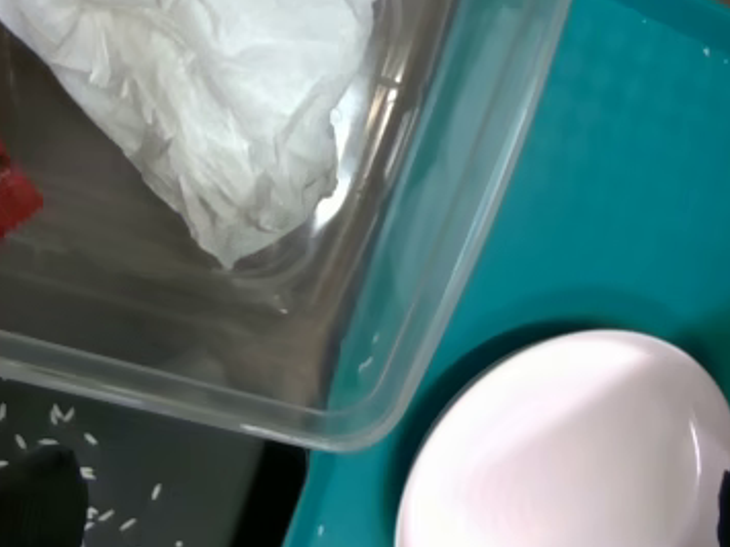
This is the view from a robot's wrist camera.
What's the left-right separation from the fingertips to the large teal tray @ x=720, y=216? Should be 0.161 meters right.
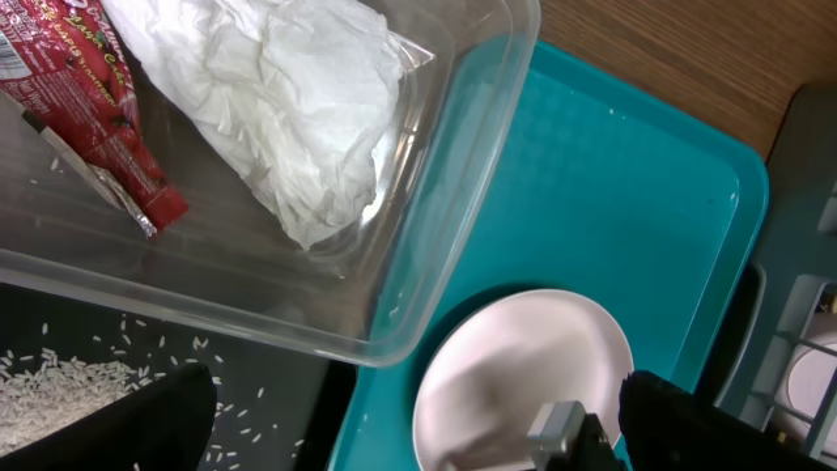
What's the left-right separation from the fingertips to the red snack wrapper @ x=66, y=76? Should be 0.162 meters left.
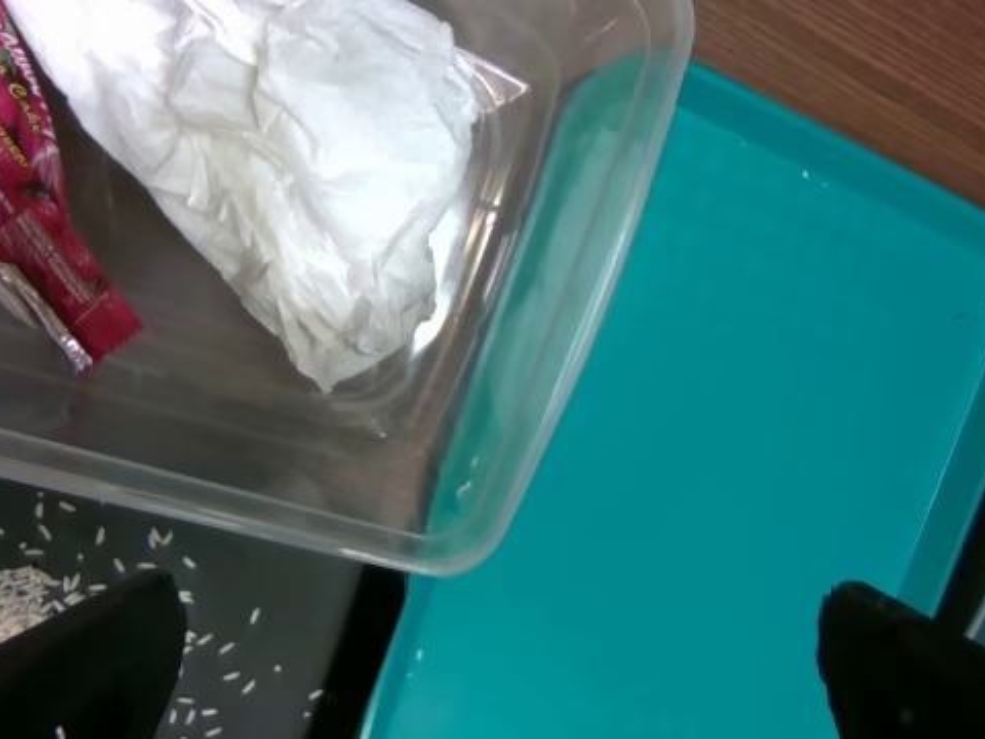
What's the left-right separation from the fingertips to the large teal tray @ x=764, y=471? Should be 0.134 meters right.
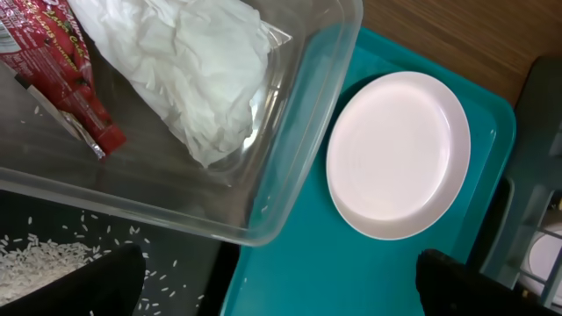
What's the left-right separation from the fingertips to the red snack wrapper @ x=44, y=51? Should be 0.162 meters left.
